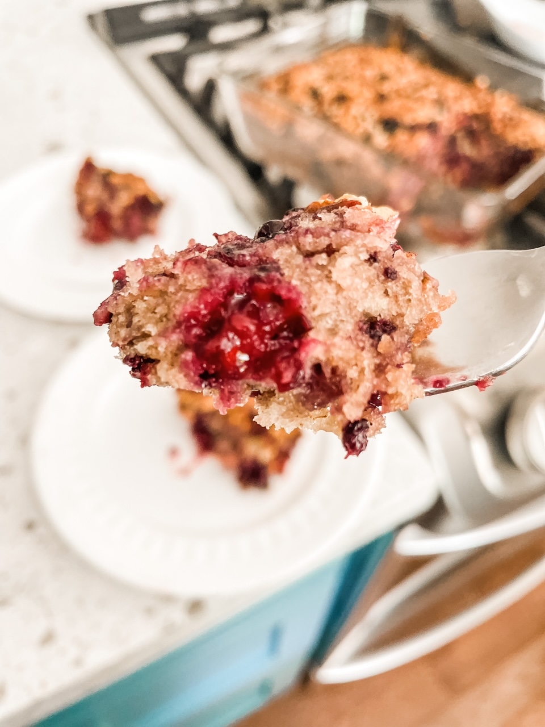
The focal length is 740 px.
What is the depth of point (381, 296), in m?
0.296
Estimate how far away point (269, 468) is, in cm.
45.0
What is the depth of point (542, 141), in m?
0.584
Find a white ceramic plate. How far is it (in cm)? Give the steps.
Location: (177, 500)
Endpoints: (35, 439), (337, 538)
Apparent span = √((337 − 35)² + (538 − 439)²) = 318 px
Real span ≈ 18.5 cm
Distance = focal length × real span ÷ apparent span = 740 × 18.5 ÷ 318 = 43.1 cm
